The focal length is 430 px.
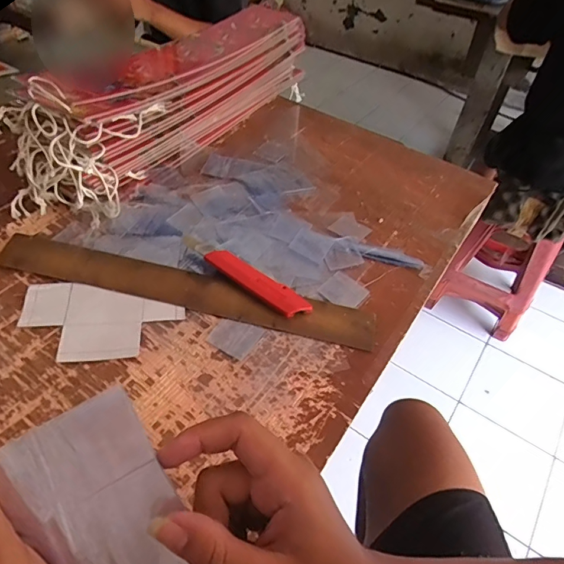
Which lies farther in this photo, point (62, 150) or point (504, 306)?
point (504, 306)

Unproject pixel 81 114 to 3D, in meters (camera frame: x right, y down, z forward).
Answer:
(-0.231, -0.193, 0.487)

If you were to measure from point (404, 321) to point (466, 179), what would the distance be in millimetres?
339

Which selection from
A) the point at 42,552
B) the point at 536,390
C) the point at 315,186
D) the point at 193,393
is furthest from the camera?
the point at 536,390

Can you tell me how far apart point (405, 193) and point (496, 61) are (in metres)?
1.345

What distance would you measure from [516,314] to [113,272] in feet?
4.915

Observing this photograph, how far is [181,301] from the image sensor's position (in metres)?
0.475

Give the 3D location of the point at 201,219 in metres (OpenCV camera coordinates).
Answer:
(-0.105, -0.082, 0.557)

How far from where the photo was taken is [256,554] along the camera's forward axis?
21.7 centimetres

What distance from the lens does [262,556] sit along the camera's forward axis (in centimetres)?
21.7

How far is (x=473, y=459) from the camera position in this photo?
4.792 ft

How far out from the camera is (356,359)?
18.04 inches

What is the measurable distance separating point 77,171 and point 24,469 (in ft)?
1.290

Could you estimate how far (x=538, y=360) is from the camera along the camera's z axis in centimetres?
159.5

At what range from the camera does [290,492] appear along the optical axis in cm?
22.5

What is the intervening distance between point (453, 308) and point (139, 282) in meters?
1.477

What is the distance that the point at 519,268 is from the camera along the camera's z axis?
5.833ft

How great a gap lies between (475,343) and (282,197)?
4.331ft

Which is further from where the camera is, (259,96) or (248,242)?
(259,96)

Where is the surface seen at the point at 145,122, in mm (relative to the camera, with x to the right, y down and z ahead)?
(-184, -216, 572)

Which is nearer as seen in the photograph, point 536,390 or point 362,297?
point 362,297

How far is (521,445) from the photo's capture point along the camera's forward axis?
1.393m

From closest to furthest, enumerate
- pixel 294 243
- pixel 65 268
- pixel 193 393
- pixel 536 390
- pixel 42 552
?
pixel 42 552
pixel 193 393
pixel 65 268
pixel 294 243
pixel 536 390
